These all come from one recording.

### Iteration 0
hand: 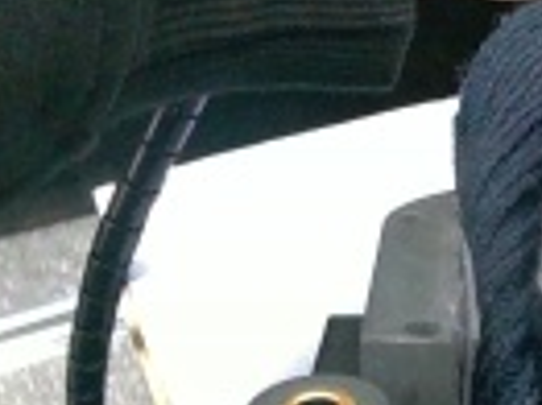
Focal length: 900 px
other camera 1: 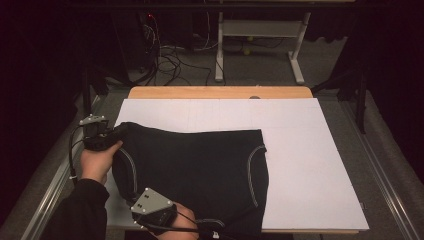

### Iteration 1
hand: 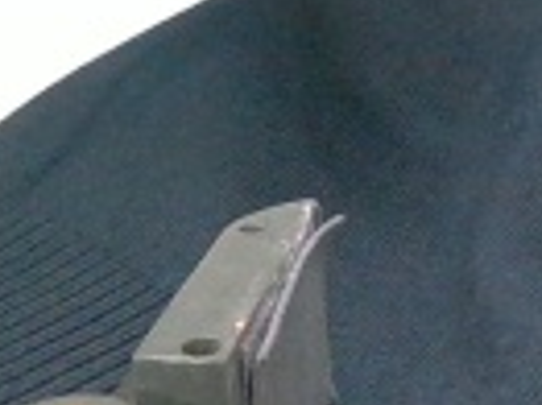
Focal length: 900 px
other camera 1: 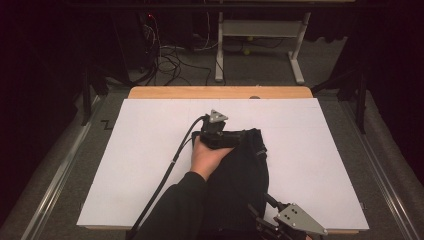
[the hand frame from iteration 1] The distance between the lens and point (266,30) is 281 mm.
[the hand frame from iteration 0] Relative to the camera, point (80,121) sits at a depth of 150 mm.
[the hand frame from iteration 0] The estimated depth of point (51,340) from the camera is 1190 mm.
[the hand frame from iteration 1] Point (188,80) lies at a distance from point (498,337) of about 125 mm.
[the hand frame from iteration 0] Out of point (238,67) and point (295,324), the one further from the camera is point (295,324).
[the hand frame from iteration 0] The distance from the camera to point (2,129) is 142 mm.
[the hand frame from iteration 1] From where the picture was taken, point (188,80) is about 268 mm away.
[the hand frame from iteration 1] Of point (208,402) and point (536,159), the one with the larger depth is point (536,159).
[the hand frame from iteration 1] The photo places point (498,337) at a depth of 185 mm.
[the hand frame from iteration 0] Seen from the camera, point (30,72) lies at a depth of 138 mm.
